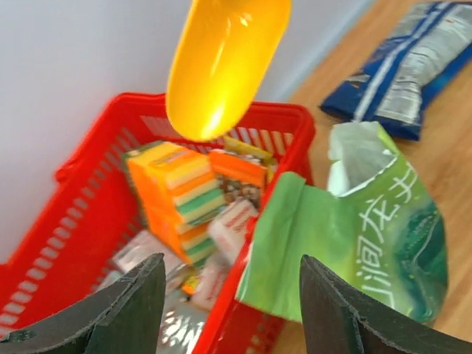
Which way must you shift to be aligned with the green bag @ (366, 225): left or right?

Right

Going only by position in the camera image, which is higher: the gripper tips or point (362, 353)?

The gripper tips

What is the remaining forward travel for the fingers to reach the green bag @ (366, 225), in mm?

About 153 mm

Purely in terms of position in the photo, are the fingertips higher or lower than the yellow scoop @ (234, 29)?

Lower

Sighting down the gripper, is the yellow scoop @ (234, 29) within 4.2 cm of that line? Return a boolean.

True

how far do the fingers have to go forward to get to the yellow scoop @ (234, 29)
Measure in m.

About 0.152 m

